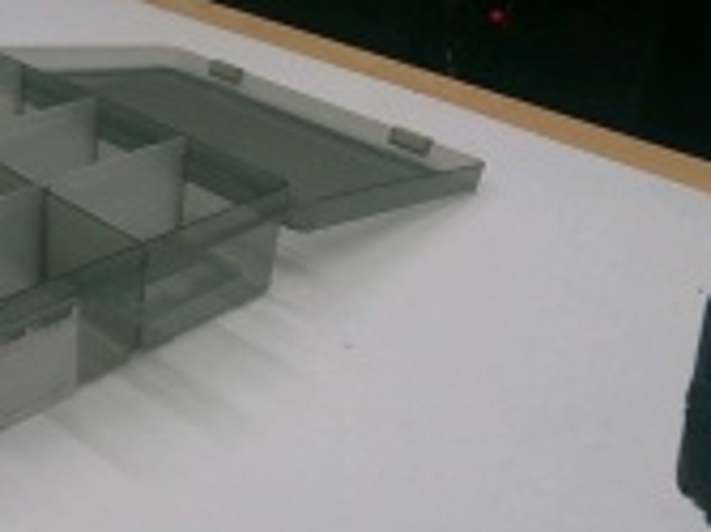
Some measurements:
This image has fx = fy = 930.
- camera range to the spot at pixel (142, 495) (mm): 228
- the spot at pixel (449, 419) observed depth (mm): 279
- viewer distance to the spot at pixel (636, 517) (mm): 259
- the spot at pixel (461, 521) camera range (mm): 244
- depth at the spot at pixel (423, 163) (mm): 433
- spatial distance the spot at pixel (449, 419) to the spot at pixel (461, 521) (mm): 41
